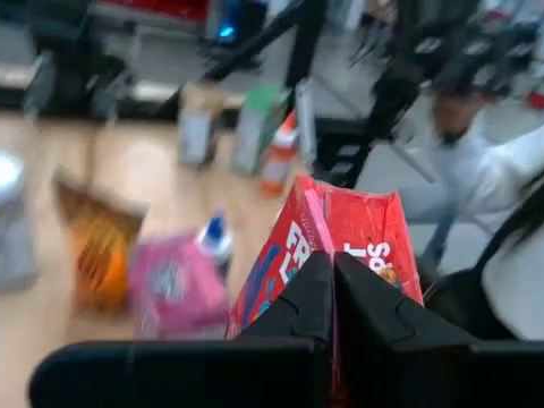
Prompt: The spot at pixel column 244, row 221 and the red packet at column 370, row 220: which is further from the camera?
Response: spot at pixel column 244, row 221

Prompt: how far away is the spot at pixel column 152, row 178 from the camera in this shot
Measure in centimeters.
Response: 51.0

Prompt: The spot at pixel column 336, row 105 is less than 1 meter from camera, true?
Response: No.

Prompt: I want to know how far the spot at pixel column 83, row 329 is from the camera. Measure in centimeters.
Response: 31.3

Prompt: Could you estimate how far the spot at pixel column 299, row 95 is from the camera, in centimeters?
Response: 67.6

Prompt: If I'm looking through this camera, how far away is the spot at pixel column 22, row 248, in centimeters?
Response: 31.4

